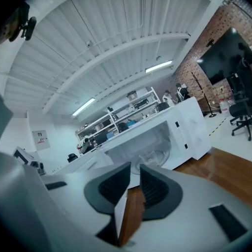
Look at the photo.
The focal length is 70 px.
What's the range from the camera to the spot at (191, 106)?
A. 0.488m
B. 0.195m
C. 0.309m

B

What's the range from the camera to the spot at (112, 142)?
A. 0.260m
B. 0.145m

A

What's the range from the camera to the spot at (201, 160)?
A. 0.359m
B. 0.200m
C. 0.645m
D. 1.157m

B

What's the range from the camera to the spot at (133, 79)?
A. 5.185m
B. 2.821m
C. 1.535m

B

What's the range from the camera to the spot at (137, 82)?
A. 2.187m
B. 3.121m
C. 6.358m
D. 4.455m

B

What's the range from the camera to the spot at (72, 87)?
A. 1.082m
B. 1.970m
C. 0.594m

B

